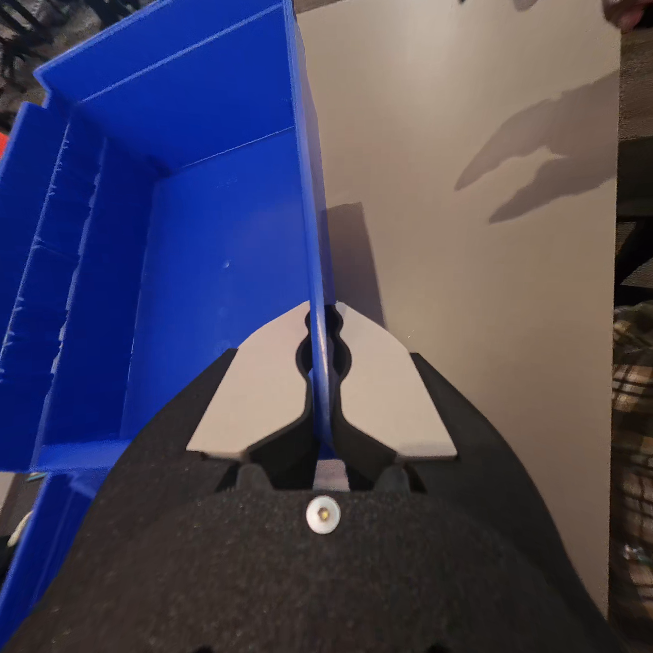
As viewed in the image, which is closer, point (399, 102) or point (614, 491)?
point (614, 491)

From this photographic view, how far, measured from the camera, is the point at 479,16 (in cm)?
34.2

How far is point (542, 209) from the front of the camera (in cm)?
26.6

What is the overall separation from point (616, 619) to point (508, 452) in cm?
35.7

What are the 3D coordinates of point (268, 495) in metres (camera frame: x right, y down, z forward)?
(-0.011, 0.032, 0.052)

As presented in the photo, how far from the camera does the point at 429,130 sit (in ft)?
1.07

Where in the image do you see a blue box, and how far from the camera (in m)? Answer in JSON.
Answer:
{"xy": [219, 226], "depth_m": 0.250}

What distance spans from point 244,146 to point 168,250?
12.5 cm

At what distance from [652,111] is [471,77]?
3.844ft

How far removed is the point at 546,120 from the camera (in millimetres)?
285

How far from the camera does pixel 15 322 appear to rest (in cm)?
17.4

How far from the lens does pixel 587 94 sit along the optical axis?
27.8cm

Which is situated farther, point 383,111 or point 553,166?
point 383,111

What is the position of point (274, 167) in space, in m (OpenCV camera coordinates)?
(-0.047, -0.145, 0.249)

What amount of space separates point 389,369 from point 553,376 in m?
0.23

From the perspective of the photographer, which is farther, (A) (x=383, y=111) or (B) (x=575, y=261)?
(A) (x=383, y=111)

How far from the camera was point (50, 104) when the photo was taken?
214mm

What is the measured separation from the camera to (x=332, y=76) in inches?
15.74
